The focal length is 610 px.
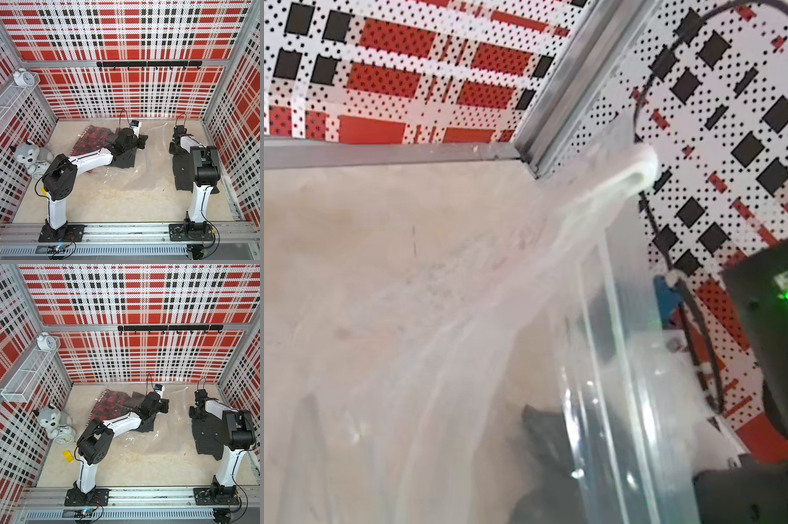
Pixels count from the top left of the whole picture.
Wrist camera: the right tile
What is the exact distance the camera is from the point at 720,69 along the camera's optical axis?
0.575 m

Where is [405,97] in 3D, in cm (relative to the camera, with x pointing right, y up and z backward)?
(-10.8, 13.2, -53.6)

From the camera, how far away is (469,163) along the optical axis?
562 millimetres

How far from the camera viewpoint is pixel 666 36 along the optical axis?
0.602m

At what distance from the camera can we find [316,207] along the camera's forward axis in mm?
412

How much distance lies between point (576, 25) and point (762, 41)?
0.524 feet

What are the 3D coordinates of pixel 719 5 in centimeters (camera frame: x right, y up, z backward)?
(15.2, 19.3, -56.3)

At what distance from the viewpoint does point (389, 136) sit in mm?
547

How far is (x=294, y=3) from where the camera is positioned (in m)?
0.421

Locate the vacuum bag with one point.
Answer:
(441, 413)

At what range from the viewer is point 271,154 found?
43.4 centimetres

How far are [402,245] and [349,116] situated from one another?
0.140 metres

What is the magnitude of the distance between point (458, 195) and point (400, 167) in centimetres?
5.4

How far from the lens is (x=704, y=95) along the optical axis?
0.587 metres

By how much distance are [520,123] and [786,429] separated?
0.487 m
